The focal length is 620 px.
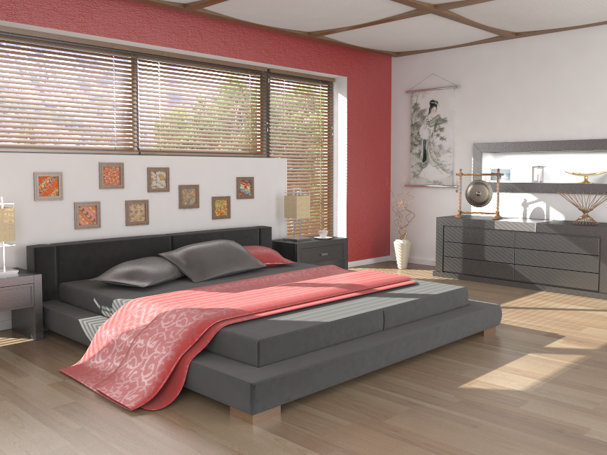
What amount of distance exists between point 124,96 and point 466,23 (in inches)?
118

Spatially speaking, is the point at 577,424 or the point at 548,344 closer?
the point at 577,424

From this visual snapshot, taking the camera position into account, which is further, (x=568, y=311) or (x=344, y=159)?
(x=344, y=159)

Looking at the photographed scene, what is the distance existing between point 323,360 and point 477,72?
15.0 feet

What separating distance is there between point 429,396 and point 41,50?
3.68m

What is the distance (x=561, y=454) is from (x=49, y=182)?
12.0ft

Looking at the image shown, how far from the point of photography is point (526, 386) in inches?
123

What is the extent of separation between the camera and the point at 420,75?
23.0 feet

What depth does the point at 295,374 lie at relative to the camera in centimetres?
280

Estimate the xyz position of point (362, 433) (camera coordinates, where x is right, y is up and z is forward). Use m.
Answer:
(0.24, -0.85, 2.58)

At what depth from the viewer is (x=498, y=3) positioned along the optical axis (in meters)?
4.69

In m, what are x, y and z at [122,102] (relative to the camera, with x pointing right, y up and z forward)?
(-1.47, 1.02, 5.06)

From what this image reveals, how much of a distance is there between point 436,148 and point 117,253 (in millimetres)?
3813

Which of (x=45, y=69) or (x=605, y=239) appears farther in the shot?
(x=605, y=239)

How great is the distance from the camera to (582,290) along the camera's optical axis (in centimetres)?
532

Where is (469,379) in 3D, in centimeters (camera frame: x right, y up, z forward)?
(86, -79, 323)

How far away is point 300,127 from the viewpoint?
6.52 meters

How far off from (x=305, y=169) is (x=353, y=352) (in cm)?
375

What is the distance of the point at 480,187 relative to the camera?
20.3 ft

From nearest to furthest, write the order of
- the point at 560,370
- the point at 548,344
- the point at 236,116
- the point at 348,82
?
the point at 560,370, the point at 548,344, the point at 236,116, the point at 348,82

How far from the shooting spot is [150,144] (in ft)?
17.4

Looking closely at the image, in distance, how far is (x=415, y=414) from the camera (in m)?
2.77

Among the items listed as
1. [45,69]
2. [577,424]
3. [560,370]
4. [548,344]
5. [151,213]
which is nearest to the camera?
[577,424]
